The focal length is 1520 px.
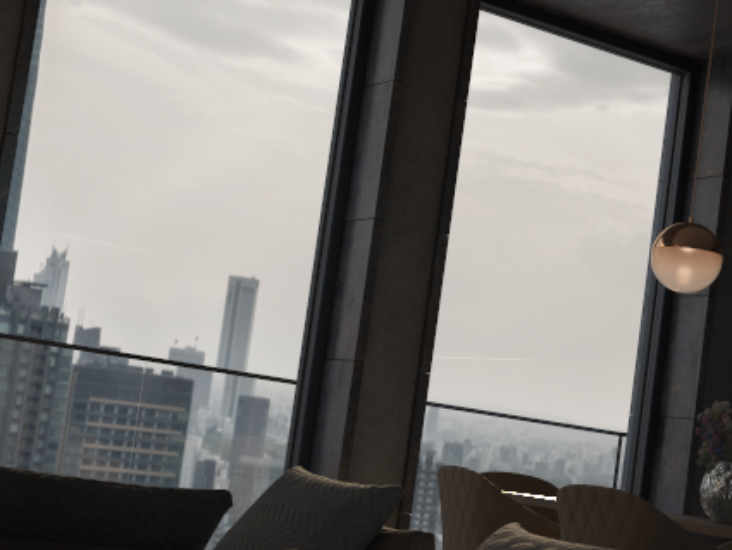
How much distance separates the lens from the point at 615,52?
24.4 feet

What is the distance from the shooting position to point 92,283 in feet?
19.9

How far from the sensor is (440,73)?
6.60m

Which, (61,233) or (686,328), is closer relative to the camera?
(61,233)

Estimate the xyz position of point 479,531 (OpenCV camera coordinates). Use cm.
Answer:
(33, 75, 444)

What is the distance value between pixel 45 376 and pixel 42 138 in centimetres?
92

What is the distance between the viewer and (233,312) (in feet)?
20.9

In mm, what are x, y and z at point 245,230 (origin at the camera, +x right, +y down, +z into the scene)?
(-503, -186, 6404)

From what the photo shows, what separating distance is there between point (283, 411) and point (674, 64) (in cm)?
274

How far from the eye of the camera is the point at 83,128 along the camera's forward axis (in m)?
6.06

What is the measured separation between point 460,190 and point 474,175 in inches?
4.2

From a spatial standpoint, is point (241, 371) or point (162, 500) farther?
point (241, 371)

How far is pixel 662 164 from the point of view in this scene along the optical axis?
758 centimetres

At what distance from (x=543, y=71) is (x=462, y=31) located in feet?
2.30

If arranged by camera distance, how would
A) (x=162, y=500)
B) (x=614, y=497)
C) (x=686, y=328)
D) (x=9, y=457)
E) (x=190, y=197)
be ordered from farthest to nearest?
(x=686, y=328), (x=190, y=197), (x=9, y=457), (x=614, y=497), (x=162, y=500)

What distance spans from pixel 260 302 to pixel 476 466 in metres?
1.33

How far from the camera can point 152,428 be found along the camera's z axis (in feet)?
20.2

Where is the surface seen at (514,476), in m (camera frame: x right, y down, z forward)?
(0.56, 0.76, 5.70)

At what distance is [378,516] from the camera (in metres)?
3.38

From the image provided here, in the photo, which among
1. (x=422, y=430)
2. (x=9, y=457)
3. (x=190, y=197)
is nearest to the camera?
(x=9, y=457)

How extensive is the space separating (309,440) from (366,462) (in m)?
0.28

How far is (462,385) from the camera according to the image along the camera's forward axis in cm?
694
